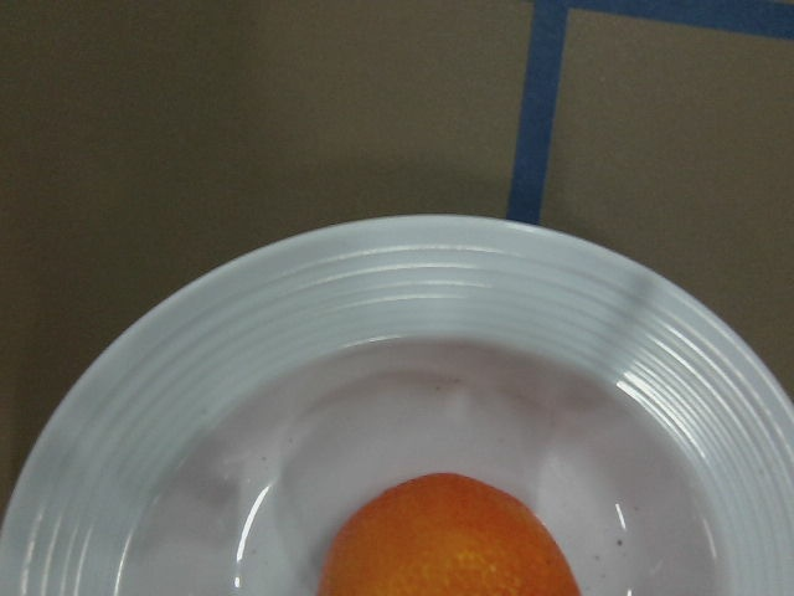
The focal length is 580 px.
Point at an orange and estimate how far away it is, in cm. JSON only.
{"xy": [453, 540], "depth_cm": 13.3}
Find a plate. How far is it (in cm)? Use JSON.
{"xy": [374, 286], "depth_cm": 13.6}
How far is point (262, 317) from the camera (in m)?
0.14
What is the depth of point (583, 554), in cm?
17.3
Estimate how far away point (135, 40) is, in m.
0.16
